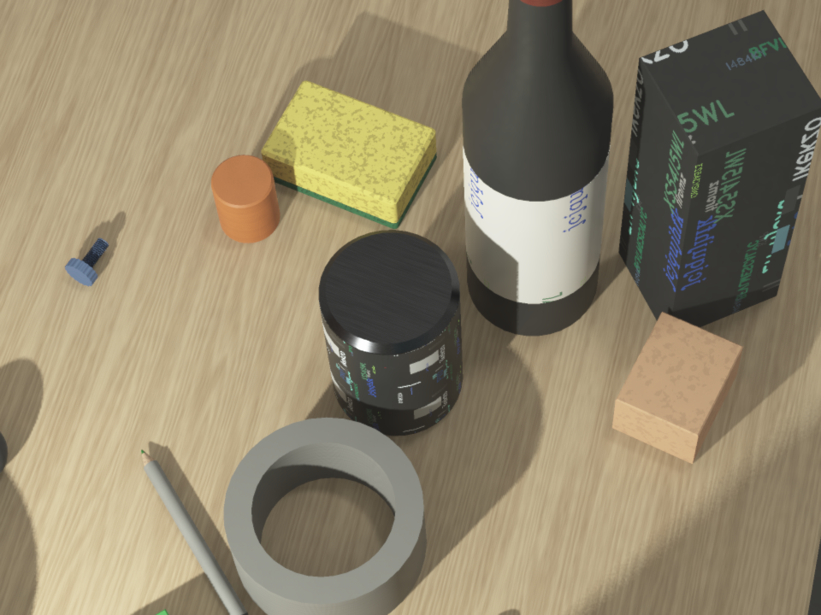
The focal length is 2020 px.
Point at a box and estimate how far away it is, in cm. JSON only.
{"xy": [676, 387], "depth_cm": 109.6}
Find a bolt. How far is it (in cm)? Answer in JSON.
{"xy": [86, 264], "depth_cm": 116.9}
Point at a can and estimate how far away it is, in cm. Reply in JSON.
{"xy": [392, 330], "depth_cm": 103.7}
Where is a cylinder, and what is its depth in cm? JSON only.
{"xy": [245, 198], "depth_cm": 115.7}
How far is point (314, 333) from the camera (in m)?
1.162
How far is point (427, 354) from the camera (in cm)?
104.9
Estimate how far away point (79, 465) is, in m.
1.129
